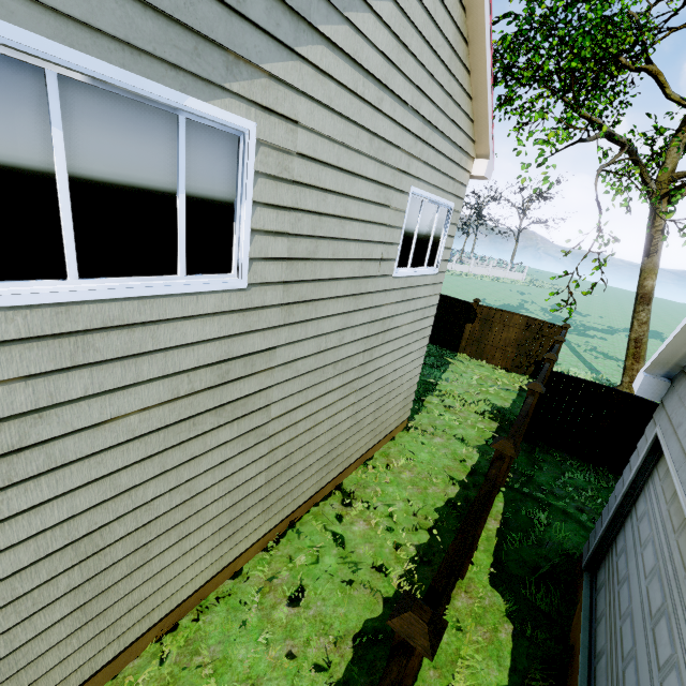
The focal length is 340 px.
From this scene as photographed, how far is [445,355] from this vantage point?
49.0 feet

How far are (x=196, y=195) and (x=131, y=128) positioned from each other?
58 centimetres

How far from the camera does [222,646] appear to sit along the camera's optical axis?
3.98 meters

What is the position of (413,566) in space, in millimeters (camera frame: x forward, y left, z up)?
(5309, -1087, -3459)

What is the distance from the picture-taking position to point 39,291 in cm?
209

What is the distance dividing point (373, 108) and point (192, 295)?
9.99 feet

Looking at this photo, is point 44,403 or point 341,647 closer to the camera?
point 44,403

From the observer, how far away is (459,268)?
185ft

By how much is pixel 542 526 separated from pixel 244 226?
729cm

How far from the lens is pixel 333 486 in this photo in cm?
655

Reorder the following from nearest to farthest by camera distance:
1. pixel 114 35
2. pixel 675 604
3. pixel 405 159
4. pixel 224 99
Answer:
pixel 114 35 → pixel 224 99 → pixel 675 604 → pixel 405 159

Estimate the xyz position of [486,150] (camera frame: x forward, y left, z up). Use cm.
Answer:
(668, -279, 375)

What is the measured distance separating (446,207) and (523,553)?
635 centimetres

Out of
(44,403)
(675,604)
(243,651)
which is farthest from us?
(243,651)

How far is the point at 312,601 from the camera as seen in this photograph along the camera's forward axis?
15.1ft

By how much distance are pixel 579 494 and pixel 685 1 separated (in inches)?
671

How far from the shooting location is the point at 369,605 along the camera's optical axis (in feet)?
15.3

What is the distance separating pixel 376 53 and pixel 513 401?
426 inches

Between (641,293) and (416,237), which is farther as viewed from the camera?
(641,293)

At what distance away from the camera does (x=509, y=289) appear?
143 ft

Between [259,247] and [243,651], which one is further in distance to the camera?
[243,651]

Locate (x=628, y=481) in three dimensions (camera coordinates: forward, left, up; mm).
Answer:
(4648, -3871, -1881)

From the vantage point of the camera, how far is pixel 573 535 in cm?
641
